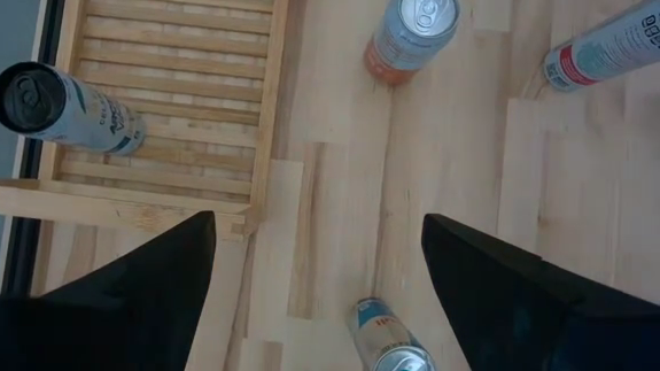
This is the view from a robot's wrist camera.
If you crop this photo from the bottom edge upward, is the silver-topped can seen at column 419, row 23 the last of the two to be cut away, compared with the Red Bull can seen at column 390, row 349?
Yes.
Treated as a south-up map, would the silver-topped can seen at column 419, row 23 lie to the north of the Red Bull can seen at column 390, row 349?
No.
